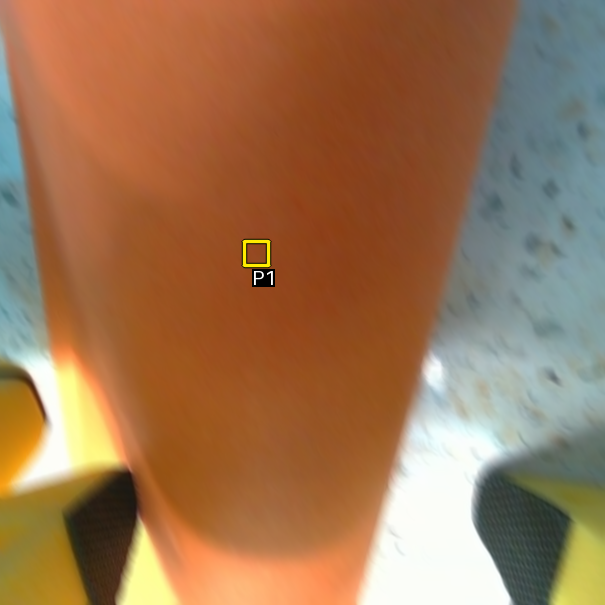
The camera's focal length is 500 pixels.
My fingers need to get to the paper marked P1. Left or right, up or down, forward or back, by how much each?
left: 0.9 cm; up: 4.7 cm; forward: 0.0 cm
